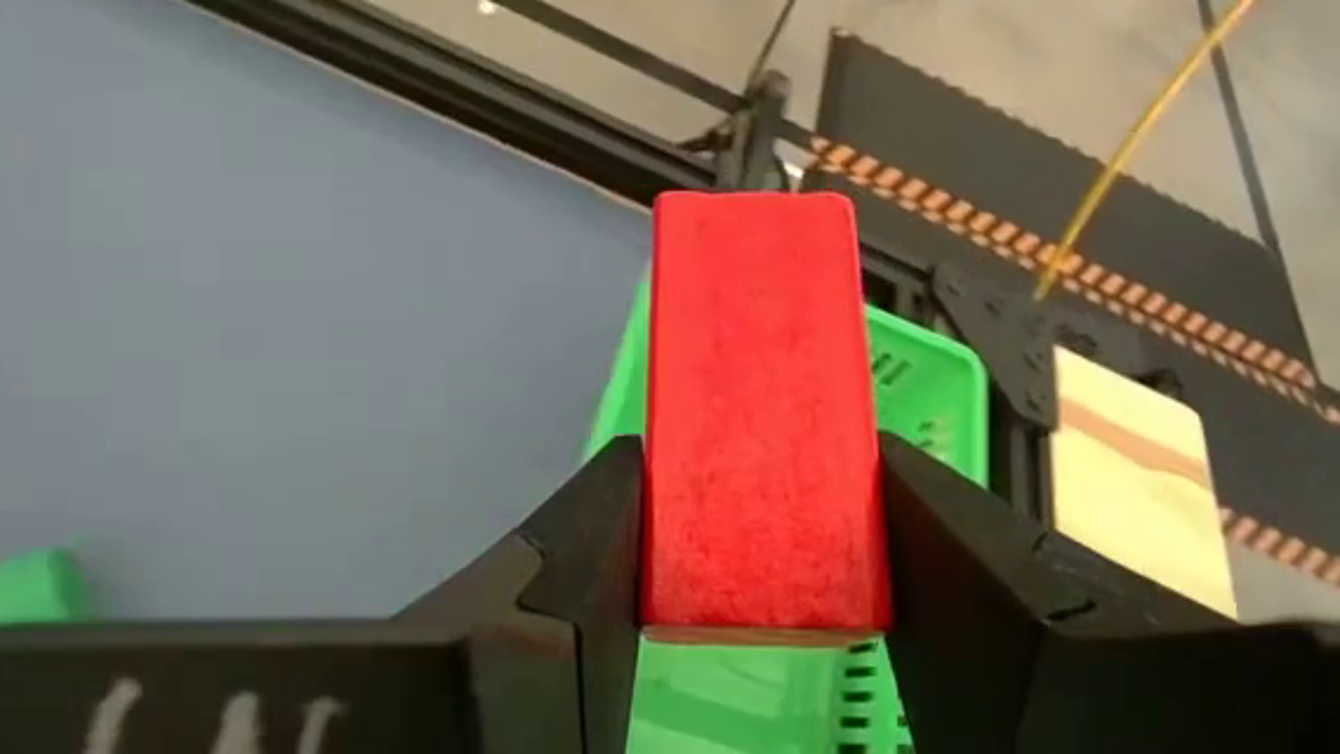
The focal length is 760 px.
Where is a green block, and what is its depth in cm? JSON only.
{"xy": [24, 590], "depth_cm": 16.6}
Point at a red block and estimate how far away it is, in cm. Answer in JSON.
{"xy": [761, 479], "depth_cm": 9.2}
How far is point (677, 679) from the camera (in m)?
0.225
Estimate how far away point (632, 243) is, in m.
0.301
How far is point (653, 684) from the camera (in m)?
0.221
